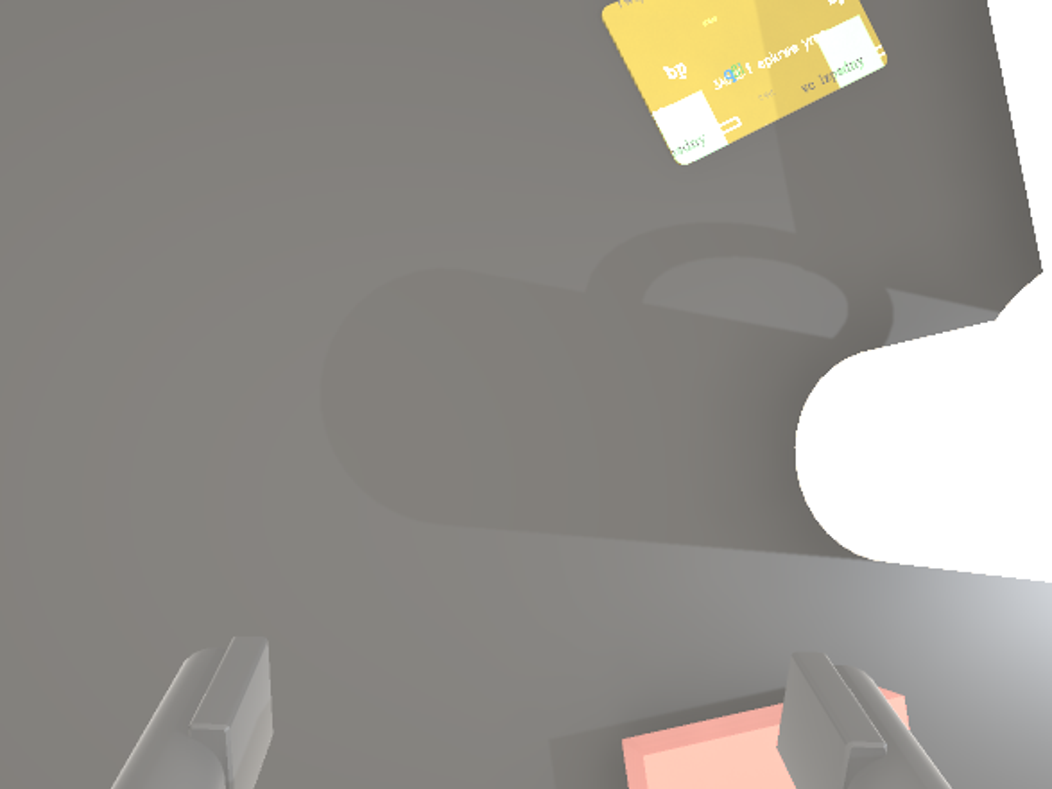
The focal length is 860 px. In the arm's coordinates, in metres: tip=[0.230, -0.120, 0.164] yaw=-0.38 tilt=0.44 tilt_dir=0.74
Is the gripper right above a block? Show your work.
Block: pixel (715, 786)
Going straight down, the gripper lands at: (431, 609)
Offset right in the image ≈ 0.080 m
Offset up in the image ≈ -0.046 m
Image right, in the arm's axes = (cos(yaw), sin(yaw)) = (cos(-0.38), sin(-0.38)) = (0.929, -0.371)
Image up, in the arm's axes = (-sin(yaw), cos(yaw)) = (0.371, 0.929)
Move = offset right × image right + offset up × image up = 0.080 × (0.929, -0.371) + (-0.046) × (0.371, 0.929) = (0.057, -0.072) m
New position = tip + move = (0.230, -0.120) + (0.057, -0.072) = (0.287, -0.192) m
Distance to move = √(0.057² + (-0.072)²) = 0.092 m
Lined up (within 0.02 m)? 0.092 ≥ 0.02, so no
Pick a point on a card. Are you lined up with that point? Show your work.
Card: pixel (737, 61)
Going straight down, the gripper lands at: (431, 609)
Offset right in the image ≈ 0.091 m
Offset up in the image ≈ 0.171 m
Image right, in the arm's axes = (cos(yaw), sin(yaw)) = (cos(-0.38), sin(-0.38)) = (0.929, -0.371)
Image up, in the arm's axes = (-sin(yaw), cos(yaw)) = (0.371, 0.929)
Move = offset right × image right + offset up × image up = 0.091 × (0.929, -0.371) + 0.171 × (0.371, 0.929) = (0.148, 0.125) m
New position = tip + move = (0.230, -0.120) + (0.148, 0.125) = (0.378, 0.005) m
Distance to move = √(0.148² + 0.125²) = 0.194 m
Lined up (within 0.02 m)? 0.194 ≥ 0.02, so no
